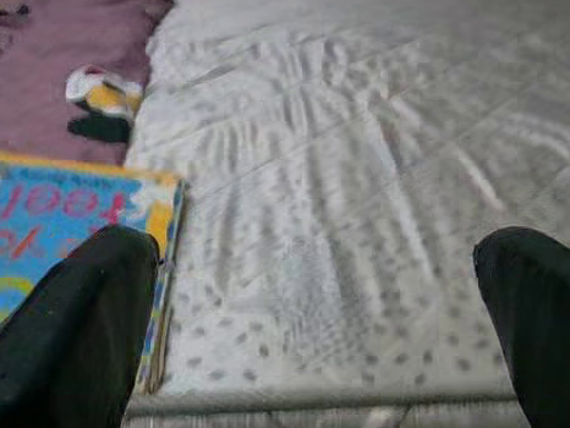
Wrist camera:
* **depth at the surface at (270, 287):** 33 cm
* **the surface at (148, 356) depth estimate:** 28 cm
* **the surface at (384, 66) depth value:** 65 cm
